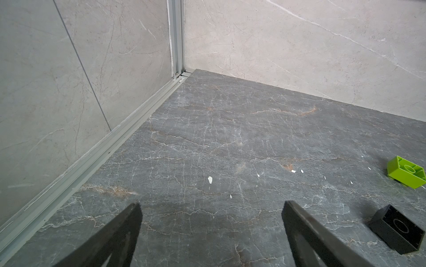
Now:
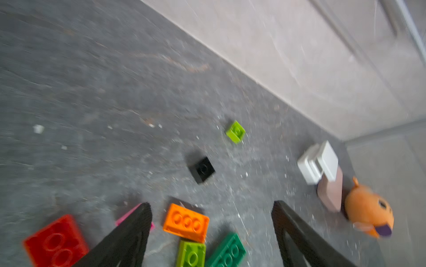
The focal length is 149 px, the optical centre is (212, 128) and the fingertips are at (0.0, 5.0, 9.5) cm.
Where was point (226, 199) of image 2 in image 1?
out of view
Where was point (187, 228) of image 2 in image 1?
out of view
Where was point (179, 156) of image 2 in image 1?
[342, 207]
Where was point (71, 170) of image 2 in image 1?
[242, 220]
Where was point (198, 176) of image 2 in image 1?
[403, 239]
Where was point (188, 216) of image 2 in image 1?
out of view
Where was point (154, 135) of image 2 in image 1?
[301, 182]
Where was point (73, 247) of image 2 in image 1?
out of view
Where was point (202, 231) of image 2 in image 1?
out of view
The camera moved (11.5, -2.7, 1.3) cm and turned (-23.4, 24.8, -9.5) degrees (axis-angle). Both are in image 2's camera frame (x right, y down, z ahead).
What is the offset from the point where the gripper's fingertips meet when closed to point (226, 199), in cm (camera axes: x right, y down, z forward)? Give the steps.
In image 1: out of view, so can't triangulate
Estimated depth ≈ 27.5 cm
Right of the camera ≈ 2.6 cm
Down from the camera ≈ 12.2 cm
Offset = (right, down, depth) − fingertips = (2.6, 12.2, 27.5) − (0.0, 5.0, 9.5) = (2.6, 7.2, 18.0) cm
If I closed now, would that point be between the fingertips? no
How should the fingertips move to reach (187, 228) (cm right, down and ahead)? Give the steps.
In image 1: out of view, so can't triangulate
Estimated depth ≈ 21.2 cm
Right of the camera ≈ -3.6 cm
Down from the camera ≈ 13.4 cm
Offset = (right, down, depth) − fingertips = (-3.6, 13.4, 21.2) − (0.0, 5.0, 9.5) = (-3.6, 8.4, 11.7) cm
If I closed now, would that point be between the fingertips? no
